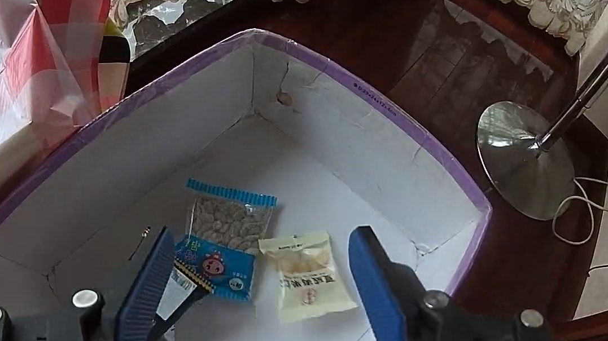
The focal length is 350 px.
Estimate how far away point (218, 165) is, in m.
0.34
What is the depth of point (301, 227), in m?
0.31
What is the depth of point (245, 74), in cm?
31.7
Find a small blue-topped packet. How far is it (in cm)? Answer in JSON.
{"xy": [230, 220], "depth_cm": 29.6}
